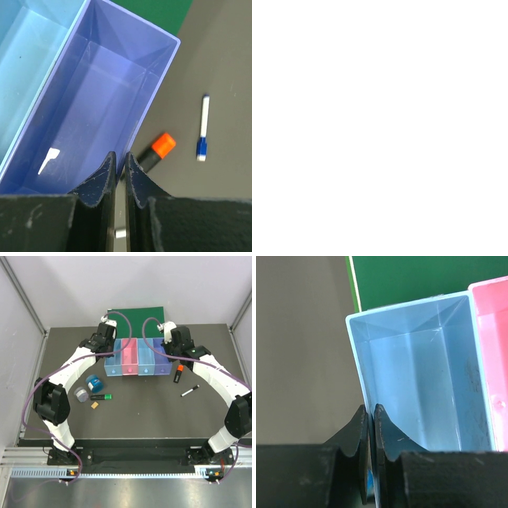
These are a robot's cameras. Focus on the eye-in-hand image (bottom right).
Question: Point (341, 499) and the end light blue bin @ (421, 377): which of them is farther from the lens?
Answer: end light blue bin @ (421, 377)

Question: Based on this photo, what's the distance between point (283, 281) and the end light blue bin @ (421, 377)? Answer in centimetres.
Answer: 29.0

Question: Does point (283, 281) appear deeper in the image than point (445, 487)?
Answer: yes

